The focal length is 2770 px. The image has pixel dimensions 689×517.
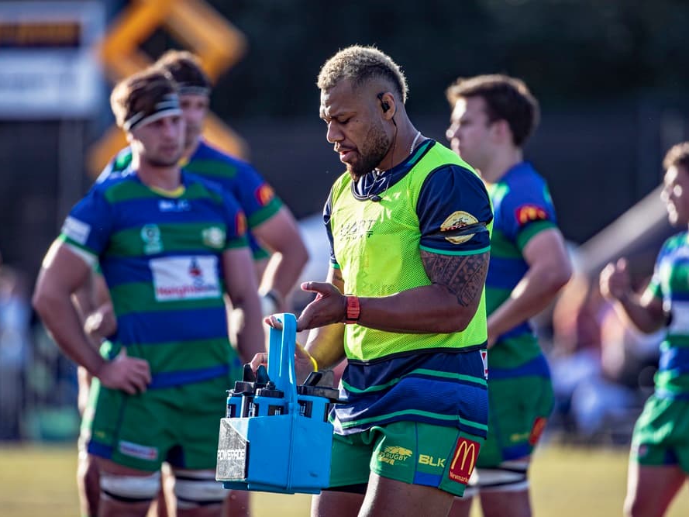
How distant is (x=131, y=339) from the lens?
13.8m

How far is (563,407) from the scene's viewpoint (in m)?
39.5

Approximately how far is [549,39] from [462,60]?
344cm

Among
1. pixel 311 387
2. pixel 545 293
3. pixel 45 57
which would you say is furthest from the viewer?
pixel 45 57

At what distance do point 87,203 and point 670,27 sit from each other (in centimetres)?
5536

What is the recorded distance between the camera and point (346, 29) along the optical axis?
68.2m

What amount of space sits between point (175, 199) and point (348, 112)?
4.08 meters

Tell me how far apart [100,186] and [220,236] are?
67cm

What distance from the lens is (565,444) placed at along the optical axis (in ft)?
126

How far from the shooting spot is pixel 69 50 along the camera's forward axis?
4863cm

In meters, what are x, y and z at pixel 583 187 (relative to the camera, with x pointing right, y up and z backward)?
(4.51, 1.33, -52.43)

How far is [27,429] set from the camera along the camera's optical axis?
39.9m

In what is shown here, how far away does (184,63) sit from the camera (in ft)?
51.4

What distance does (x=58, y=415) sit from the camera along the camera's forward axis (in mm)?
39316

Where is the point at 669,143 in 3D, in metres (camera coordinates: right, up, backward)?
(5.33, 1.88, -45.56)

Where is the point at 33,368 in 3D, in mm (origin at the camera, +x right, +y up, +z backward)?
(-4547, -1610, -40598)

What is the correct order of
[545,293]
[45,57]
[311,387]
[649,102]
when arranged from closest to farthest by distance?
[311,387] → [545,293] → [45,57] → [649,102]

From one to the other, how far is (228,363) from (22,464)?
18548 millimetres

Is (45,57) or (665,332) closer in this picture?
(665,332)

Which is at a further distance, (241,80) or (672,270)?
(241,80)

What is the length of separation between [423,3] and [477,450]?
2330 inches

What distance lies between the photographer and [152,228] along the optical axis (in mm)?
13673

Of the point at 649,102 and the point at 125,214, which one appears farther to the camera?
the point at 649,102
